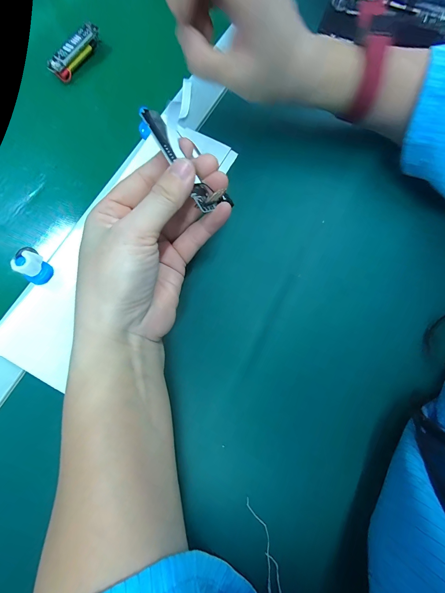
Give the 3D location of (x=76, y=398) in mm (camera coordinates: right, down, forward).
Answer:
(-74, 52, 134)

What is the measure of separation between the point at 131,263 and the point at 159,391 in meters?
0.079

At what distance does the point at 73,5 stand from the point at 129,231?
682 millimetres

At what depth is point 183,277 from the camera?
188 millimetres

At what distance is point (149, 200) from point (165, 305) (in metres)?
0.062

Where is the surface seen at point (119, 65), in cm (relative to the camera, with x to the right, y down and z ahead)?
(-24.2, -54.4, 62.0)

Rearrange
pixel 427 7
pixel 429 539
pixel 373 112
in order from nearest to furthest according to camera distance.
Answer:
pixel 429 539 → pixel 373 112 → pixel 427 7

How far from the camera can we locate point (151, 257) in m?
0.143

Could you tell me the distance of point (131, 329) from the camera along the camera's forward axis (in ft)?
0.484

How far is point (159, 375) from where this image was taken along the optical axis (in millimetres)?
164

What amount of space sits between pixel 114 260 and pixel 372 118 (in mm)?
243

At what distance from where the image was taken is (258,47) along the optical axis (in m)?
0.176

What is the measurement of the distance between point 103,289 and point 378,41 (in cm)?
26.2

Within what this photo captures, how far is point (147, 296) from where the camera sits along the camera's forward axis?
5.77 inches

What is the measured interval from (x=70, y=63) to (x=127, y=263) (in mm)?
282

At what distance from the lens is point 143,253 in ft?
0.454

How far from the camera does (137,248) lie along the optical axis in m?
0.136

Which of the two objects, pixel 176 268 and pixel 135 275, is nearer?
pixel 135 275

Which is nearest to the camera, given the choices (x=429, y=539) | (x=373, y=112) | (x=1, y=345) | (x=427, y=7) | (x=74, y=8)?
(x=429, y=539)

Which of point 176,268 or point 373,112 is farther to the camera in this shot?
point 373,112

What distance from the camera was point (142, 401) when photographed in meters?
0.144

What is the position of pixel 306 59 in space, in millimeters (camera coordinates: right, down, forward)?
(61, -171, 190)

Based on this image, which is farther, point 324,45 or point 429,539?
point 324,45
